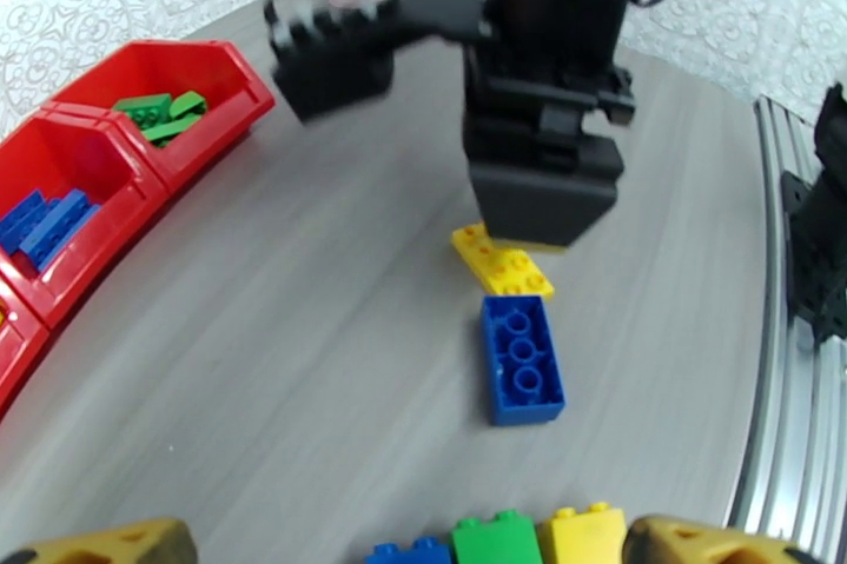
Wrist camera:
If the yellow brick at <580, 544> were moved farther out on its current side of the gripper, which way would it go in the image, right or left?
right
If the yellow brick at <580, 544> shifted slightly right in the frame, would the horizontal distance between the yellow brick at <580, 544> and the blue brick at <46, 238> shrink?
no
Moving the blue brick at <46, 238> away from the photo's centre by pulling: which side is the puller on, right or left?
left
